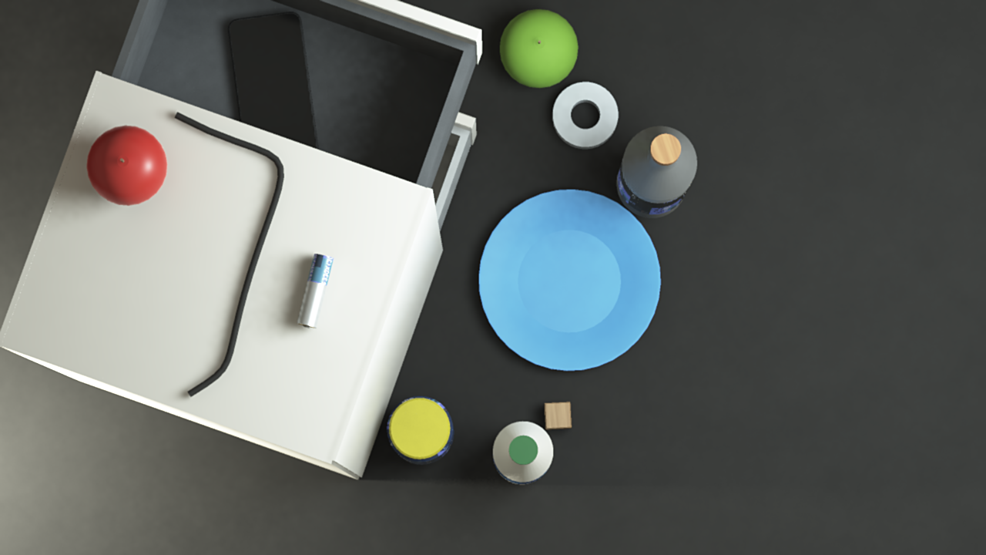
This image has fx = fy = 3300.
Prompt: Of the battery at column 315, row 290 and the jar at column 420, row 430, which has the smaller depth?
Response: The battery

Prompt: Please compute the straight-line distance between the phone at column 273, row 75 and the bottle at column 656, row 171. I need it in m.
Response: Around 0.4 metres

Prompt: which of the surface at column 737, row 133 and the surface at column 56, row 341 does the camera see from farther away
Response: The surface at column 737, row 133

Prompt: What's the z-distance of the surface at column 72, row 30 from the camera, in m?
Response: Around 3.6 metres

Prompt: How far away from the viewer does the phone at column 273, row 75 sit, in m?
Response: Around 3.1 metres

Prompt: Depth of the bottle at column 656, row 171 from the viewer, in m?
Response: Around 3.3 metres

